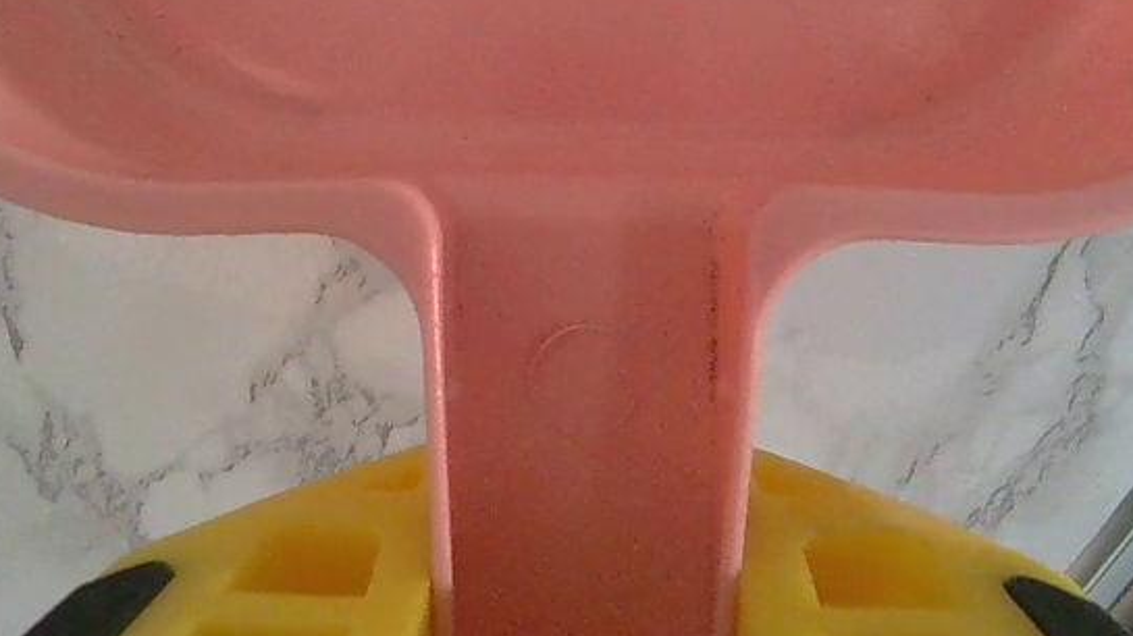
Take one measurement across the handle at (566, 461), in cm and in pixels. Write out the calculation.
Real size ~ 2.5 cm
Edge pixels: (433, 461), (747, 461)
Size in pixels = 747 - 433 = 314 px
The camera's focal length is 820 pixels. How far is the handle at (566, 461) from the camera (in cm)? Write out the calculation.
Distance from the camera = focal length * real size / size in pixels = 820 * 2.5 / 314 = 6.5 cm
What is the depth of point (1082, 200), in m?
0.06
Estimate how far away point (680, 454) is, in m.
0.07
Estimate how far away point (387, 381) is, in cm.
13.6
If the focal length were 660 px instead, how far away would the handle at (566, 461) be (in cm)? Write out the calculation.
Distance from the camera = focal length * real size / size in pixels = 660 * 2.5 / 314 = 5.3 cm
